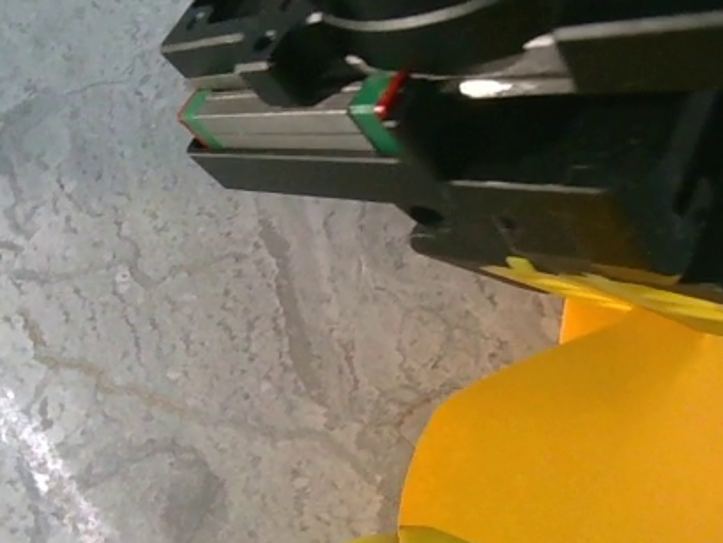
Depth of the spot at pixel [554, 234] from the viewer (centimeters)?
The camera is 7 centimeters from the spot at pixel [554, 234].

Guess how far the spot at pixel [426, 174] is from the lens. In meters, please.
The camera is 0.07 meters from the spot at pixel [426, 174].

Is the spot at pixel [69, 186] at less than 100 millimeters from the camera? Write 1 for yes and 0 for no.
0

